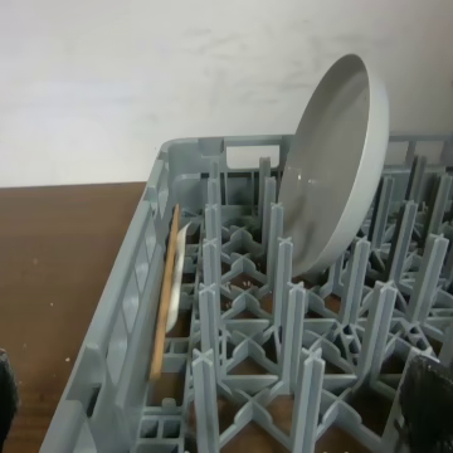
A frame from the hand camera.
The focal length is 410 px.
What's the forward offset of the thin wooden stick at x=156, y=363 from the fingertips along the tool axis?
Something like 14.2 centimeters.
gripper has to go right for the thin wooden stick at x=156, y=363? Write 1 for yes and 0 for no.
0
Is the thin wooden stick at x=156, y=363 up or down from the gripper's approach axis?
The gripper should go down.
